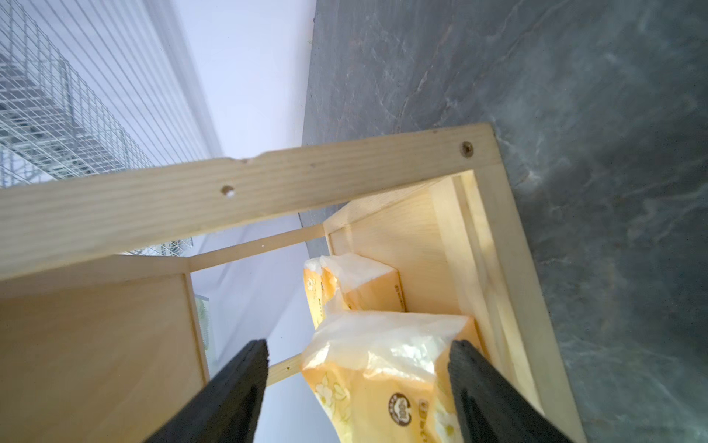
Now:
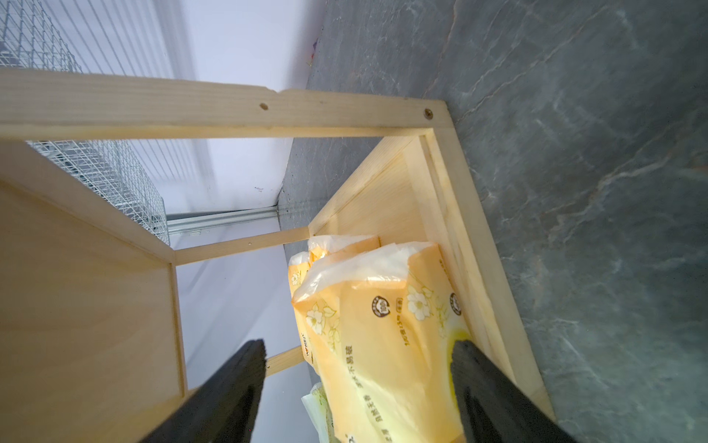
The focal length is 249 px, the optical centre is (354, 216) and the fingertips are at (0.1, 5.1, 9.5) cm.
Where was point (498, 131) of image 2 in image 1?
[542, 82]
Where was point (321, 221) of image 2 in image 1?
[336, 225]
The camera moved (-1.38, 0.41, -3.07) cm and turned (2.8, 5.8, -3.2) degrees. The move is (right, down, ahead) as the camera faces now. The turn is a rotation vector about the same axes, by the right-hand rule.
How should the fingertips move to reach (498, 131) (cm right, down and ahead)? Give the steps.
Same point in image 1: (542, 82)
Lens distortion: small
Corrected for the turn = (542, 82) rotated by (-2.8, -5.8, 3.2) degrees = (508, 115)
Parallax in y = 115 - 131 = -16 px
Pixels from centre = 115 - 216 = -101 px
Depth = (focal length × move down - pixels from centre × move ahead) / parallax = (249 × 0.41 - (-101) × (-3.07)) / (-16) = (102.09 - 310.07) / (-16) = -207.98 / (-16) = 13.0 cm
Right of the camera ≈ 7.5 cm
Down from the camera ≈ -4.1 cm
Offset = (right, down, depth) - fingertips = (7.5, -4.1, 13.0) - (0.1, 5.1, 9.5) = (7.4, -9.2, 3.5) cm
Between the fingers? no
